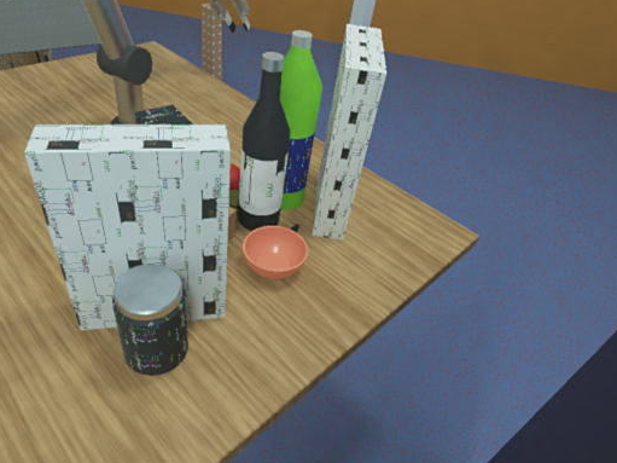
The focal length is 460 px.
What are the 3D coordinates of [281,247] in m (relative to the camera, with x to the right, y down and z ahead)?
(-0.046, 0.027, 0.778)

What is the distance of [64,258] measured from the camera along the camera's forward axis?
52.5 cm

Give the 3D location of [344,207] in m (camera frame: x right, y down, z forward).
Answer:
(0.061, -0.041, 0.785)

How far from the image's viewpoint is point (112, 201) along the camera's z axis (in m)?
0.489

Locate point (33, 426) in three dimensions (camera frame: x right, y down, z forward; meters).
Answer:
(-0.319, 0.226, 0.512)

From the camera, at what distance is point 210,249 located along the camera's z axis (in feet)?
1.870

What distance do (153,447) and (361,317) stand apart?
13.46 inches

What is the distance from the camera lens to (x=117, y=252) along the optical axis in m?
0.538

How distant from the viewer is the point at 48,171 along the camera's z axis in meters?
0.448

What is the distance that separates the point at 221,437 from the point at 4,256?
1.479 ft

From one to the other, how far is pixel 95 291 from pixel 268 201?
315mm

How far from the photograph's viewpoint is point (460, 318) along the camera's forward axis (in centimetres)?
181.8

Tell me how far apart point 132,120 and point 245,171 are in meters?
0.356

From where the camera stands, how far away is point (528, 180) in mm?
2676

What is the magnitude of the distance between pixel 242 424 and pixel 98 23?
2.313 feet

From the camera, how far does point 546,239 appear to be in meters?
2.279

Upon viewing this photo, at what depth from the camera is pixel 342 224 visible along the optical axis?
80.9 cm

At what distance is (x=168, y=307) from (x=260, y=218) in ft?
1.029
